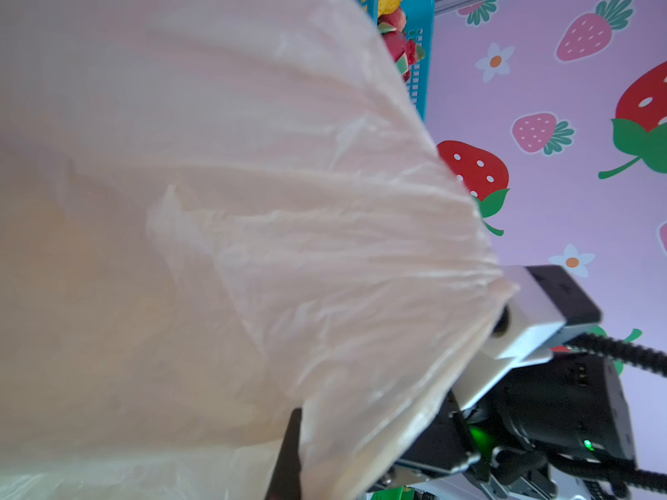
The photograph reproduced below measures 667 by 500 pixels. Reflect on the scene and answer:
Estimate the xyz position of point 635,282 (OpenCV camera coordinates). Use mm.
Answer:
(539, 56, 557)

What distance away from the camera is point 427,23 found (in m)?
0.53

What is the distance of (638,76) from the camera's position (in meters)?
0.52

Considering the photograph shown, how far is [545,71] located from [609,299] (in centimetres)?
41.7

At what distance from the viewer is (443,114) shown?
0.66m

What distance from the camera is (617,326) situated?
0.58 m

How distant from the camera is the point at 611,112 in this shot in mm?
541

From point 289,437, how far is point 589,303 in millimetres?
129

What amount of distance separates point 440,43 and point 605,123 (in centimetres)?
33.9

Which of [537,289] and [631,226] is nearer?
[537,289]

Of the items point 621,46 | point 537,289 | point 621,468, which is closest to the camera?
point 537,289

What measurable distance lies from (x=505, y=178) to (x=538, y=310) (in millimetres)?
598

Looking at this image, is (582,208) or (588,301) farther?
(582,208)

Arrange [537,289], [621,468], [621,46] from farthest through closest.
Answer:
[621,46]
[621,468]
[537,289]

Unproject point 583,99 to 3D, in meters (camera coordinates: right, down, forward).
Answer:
(0.440, -0.248, 0.555)

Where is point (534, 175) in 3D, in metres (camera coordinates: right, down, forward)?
(0.395, -0.137, 0.602)

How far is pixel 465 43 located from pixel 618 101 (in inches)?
11.02

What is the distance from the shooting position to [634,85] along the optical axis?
52.5 cm

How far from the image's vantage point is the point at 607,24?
1.739 feet

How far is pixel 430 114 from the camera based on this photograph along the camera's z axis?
678mm

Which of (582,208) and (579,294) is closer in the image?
(579,294)

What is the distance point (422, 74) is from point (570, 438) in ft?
1.78

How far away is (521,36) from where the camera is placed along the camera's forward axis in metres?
0.58
